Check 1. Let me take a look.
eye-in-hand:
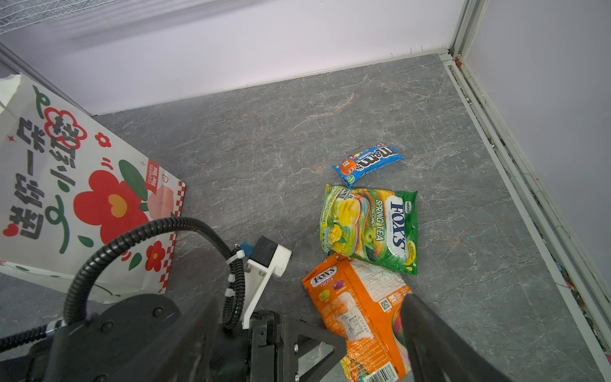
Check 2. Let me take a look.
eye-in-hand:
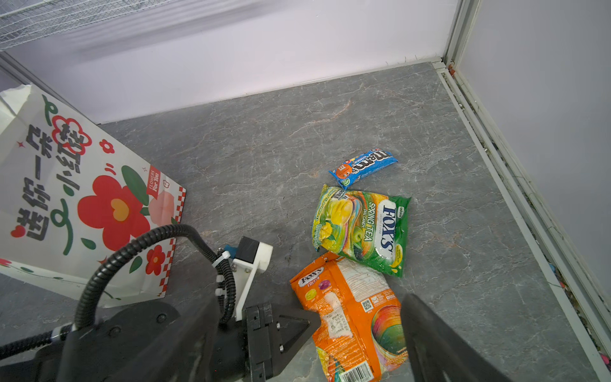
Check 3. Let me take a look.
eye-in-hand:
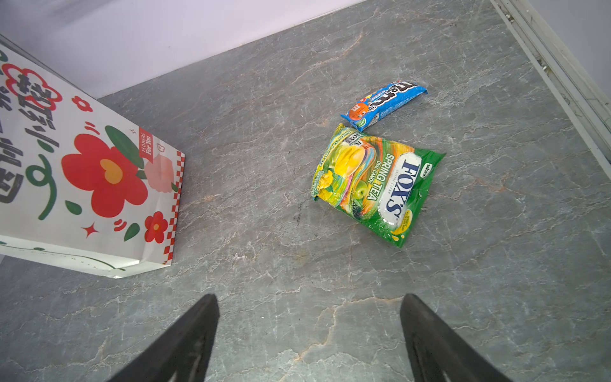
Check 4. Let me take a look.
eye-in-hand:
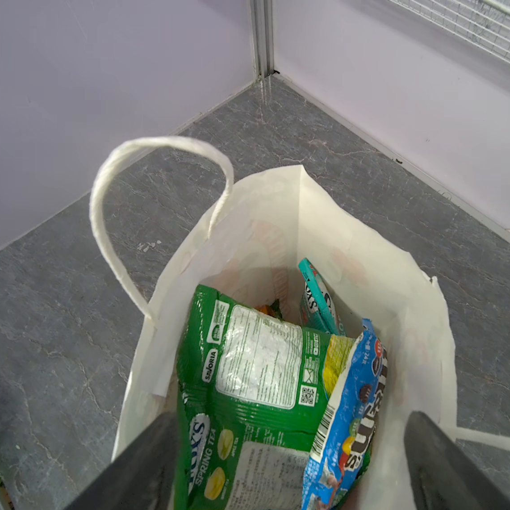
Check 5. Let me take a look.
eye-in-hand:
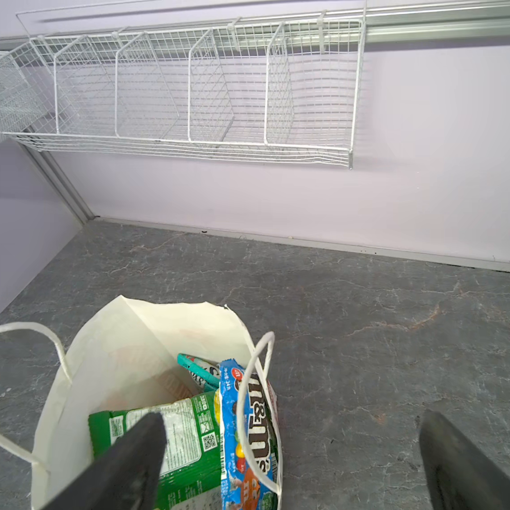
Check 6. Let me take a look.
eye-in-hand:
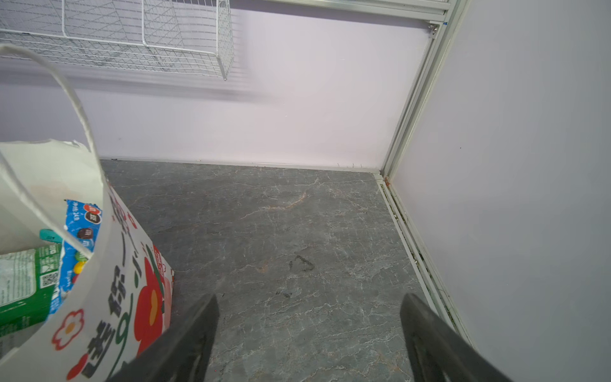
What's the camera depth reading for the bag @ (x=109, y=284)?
5.9 in.
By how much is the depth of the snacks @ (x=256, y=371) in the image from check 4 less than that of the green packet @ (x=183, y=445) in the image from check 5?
2.3 in.
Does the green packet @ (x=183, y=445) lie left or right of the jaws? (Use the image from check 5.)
Left.
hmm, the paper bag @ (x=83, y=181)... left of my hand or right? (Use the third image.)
Left.
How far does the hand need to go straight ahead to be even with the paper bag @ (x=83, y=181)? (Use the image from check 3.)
6.8 in.
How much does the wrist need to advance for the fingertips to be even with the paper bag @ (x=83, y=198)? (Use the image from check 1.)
6.9 in.
